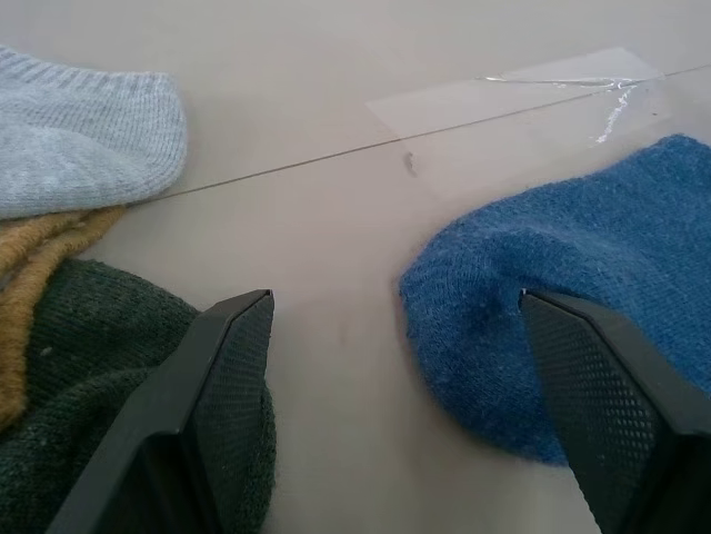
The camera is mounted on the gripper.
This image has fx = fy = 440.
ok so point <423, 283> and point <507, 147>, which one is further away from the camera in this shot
Point <507, 147>

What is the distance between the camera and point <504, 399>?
3.7 inches

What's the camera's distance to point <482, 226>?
4.8 inches

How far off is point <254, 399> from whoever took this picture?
3.5 inches

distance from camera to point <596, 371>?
2.8 inches

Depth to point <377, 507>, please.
3.4 inches

